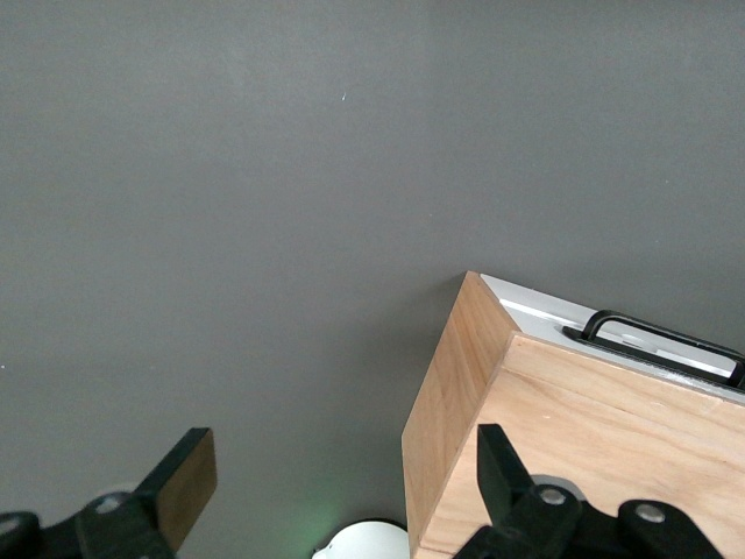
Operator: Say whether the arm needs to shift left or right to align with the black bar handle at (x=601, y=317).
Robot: From what I can see, right.
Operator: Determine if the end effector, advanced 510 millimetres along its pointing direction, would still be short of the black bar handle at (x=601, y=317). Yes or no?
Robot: No.
